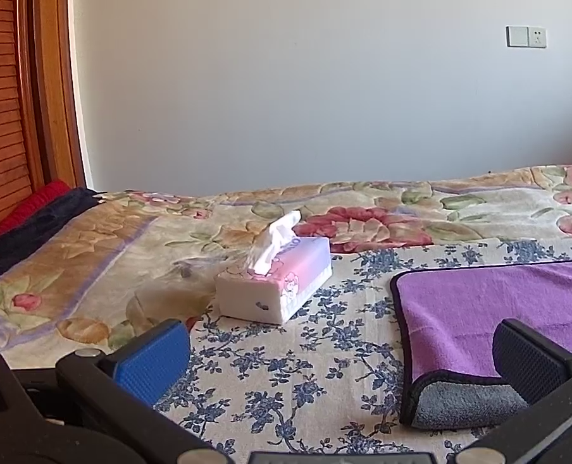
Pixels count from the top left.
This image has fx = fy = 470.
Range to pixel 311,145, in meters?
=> Depth: 1.672 m.
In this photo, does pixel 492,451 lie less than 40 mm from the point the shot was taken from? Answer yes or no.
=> no
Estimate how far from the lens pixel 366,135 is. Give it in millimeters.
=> Close to 1631 mm.
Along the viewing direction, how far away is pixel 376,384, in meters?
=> Depth: 0.367 m.
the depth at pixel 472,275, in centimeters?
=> About 53.6 cm.
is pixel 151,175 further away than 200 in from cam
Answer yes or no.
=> no
